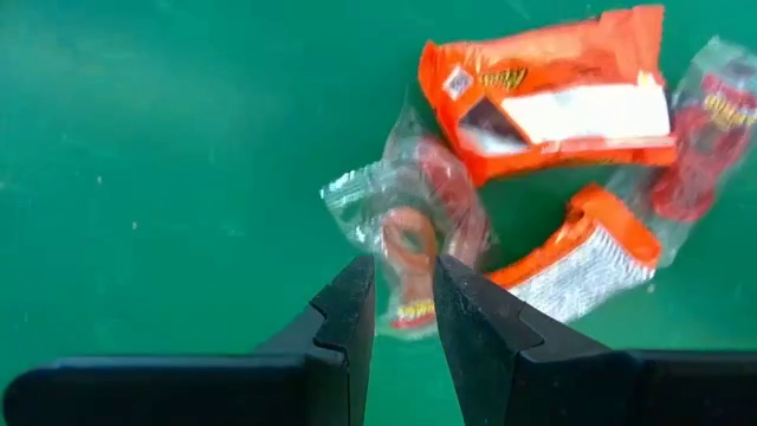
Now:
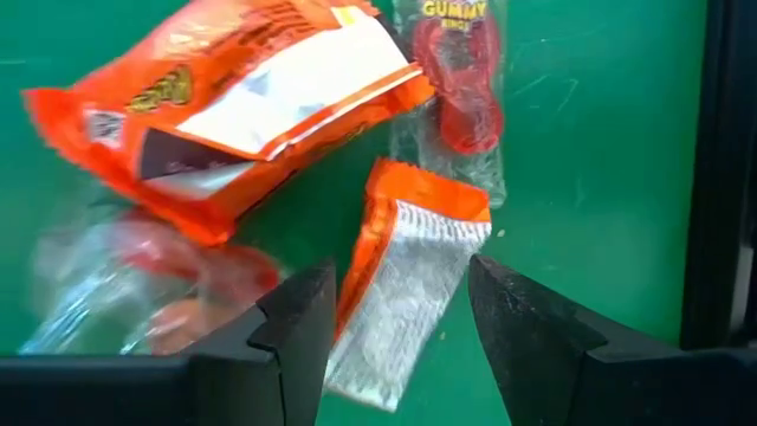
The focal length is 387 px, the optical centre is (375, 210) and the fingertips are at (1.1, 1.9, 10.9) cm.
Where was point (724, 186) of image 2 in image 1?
out of view
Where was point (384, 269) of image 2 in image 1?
[567, 260]
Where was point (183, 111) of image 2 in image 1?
[508, 94]
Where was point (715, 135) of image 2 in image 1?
out of view
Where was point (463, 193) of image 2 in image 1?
[645, 240]
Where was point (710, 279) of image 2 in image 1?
out of view
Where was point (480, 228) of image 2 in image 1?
[645, 271]
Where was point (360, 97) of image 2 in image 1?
[627, 141]
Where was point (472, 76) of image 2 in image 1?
[709, 163]
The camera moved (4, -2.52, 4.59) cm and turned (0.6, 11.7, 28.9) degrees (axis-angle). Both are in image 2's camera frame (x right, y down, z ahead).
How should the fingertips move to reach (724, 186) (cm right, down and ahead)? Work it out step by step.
Match in image 1: out of view, so can't triangulate
Estimated depth ≈ 14.0 cm
Right of the camera ≈ 12.8 cm
Down from the camera ≈ -0.9 cm
From the fingertips = (right, down, depth) − fingertips = (12.8, -0.9, 14.0) − (1.1, 1.9, 10.9) = (11.7, -2.8, 3.1) cm
Is that point where the fingertips would close? no
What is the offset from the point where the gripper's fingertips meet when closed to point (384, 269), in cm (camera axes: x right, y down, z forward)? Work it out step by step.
Match in image 1: (567, 260)
Lens distortion: small
Corrected for the turn = (567, 260) rotated by (-0.6, -11.7, -28.9) degrees = (480, 187)
Shift in x = 480 − 384 = 96 px
Pixels from centre = 480 − 375 = 105 px
Depth = (focal length × move right − pixels from centre × move ahead) ÷ shift = (387 × 4 − 105 × 4.59) ÷ 96 = (1548 − 481.95) ÷ 96 = 1066.05 ÷ 96 = 11.1 cm
Right of the camera = (x − centre x) × depth ÷ focal length = (384 − 375) × 11.1 ÷ 387 = 0.3 cm
Down from the camera = (y − centre y) × depth ÷ focal length = (269 − 210) × 11.1 ÷ 387 = 1.7 cm
From the fingertips = (right, down, depth) − fingertips = (0.3, 1.7, 11.1) − (1.1, 1.9, 10.9) = (-0.8, -0.2, 0.2) cm
Is that point where the fingertips would close? yes
